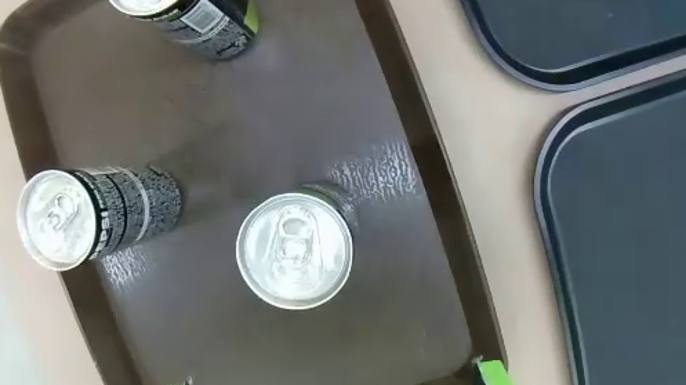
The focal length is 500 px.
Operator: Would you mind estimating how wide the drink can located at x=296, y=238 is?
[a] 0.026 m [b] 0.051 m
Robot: b
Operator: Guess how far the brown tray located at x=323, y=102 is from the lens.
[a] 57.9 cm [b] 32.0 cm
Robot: b
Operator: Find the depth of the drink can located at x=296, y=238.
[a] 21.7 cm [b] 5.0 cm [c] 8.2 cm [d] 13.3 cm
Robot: a
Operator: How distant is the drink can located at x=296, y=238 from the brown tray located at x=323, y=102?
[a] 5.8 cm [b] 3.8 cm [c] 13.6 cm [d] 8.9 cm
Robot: c
